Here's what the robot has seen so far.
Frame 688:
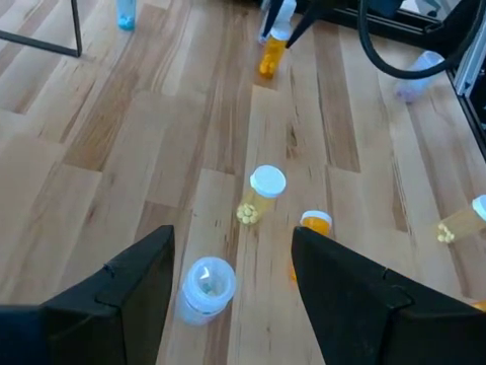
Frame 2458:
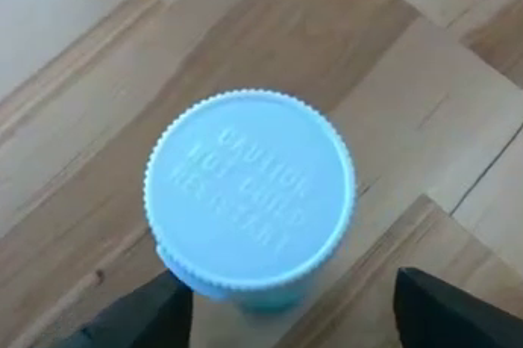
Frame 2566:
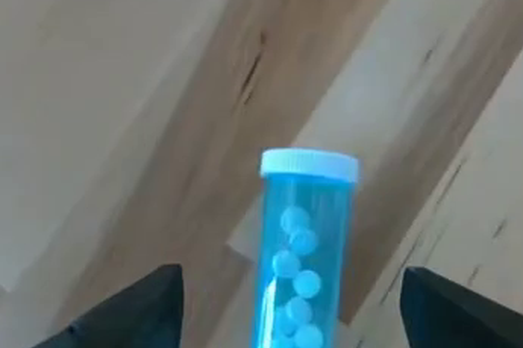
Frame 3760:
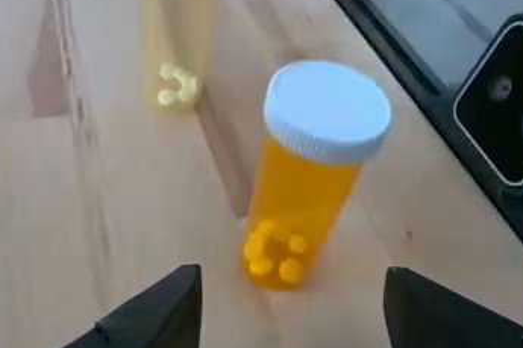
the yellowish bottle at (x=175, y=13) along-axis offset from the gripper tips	2.7 inches
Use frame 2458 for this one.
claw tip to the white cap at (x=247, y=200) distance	2.2 inches
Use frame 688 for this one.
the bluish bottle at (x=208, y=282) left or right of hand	Left
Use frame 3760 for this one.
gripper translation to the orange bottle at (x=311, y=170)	Right 0.0 inches, then up 1.1 inches, then forward 0.1 inches
